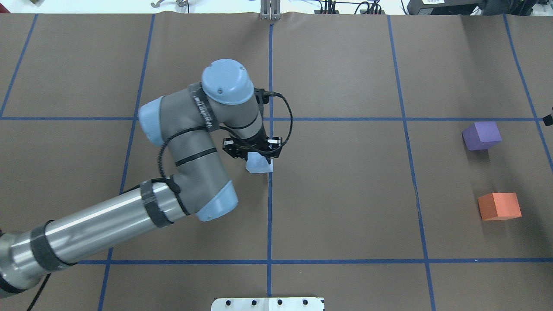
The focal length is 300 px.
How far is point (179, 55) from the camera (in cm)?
97.8
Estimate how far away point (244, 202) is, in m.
0.81
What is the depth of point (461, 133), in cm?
89.0
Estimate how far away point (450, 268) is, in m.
0.76
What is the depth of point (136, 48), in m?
0.98
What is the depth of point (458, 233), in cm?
79.1
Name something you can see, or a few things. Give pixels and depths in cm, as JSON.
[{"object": "orange foam block", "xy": [505, 206], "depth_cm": 75.3}, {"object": "aluminium frame post", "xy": [270, 10], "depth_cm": 99.1}, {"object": "purple foam block", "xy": [479, 135], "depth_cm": 82.2}, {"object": "white pedestal column", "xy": [217, 303], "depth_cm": 71.0}]
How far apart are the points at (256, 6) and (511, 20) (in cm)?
90.8
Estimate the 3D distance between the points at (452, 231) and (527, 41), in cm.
73.6
